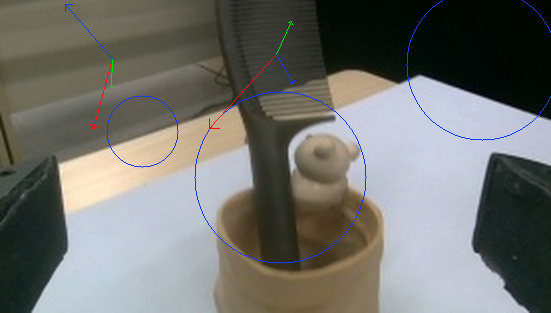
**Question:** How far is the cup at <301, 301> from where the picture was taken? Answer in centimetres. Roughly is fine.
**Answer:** 18 centimeters.

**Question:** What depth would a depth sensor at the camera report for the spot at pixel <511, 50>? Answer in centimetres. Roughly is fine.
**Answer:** 76 centimeters.

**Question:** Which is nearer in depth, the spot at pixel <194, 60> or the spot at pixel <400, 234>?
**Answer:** The spot at pixel <400, 234>.

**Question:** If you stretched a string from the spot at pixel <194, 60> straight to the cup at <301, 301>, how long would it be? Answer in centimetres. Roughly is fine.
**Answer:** 165 centimeters.

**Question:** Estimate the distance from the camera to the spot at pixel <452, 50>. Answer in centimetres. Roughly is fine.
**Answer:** 84 centimeters.

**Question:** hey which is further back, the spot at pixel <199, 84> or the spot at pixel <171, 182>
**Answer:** The spot at pixel <199, 84>.

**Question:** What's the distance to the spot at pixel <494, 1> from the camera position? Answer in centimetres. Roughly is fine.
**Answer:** 76 centimeters.

